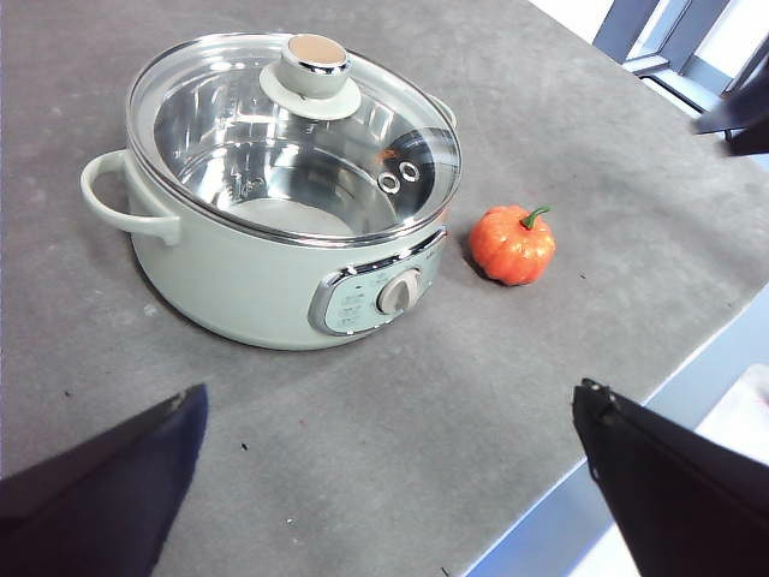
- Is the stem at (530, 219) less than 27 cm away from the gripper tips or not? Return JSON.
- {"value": false}
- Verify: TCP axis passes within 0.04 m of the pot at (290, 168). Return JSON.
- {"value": false}
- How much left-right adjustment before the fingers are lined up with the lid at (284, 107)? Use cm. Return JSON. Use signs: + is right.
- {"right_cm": -7.3}
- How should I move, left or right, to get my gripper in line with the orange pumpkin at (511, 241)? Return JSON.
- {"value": "right"}
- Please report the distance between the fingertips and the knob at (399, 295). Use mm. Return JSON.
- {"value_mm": 255}
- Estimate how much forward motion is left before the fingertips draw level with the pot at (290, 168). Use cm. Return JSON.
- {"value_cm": 40.0}
